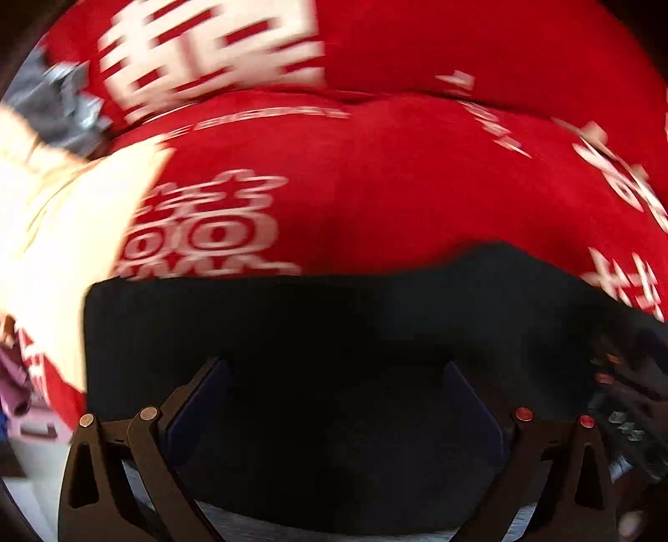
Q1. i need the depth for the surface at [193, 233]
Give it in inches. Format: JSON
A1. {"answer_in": 7.5}

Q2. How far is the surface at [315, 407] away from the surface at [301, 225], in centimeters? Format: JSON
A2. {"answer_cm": 14.2}

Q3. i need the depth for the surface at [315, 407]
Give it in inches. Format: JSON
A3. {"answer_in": 4.2}

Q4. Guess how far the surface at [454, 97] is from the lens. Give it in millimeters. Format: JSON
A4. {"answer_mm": 260}

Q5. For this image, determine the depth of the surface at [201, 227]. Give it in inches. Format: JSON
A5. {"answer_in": 7.6}

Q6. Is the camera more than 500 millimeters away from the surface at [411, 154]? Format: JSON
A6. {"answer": false}

